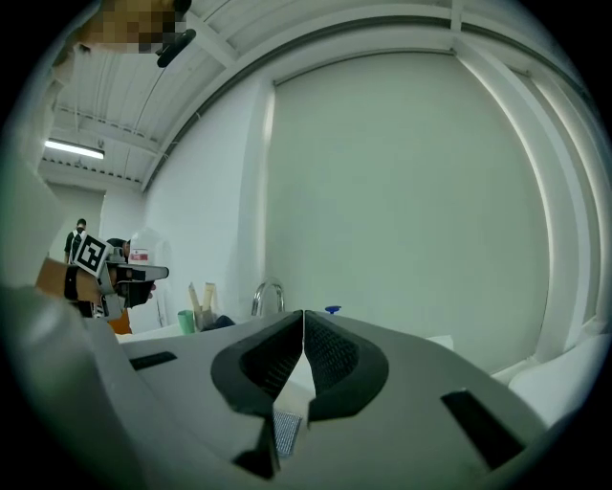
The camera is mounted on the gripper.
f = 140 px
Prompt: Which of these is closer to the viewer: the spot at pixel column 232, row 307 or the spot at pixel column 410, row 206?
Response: It's the spot at pixel column 410, row 206.

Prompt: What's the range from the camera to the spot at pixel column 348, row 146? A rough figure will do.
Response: About 571 millimeters.

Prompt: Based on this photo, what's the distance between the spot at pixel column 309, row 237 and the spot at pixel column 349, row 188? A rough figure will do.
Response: ~266 millimeters

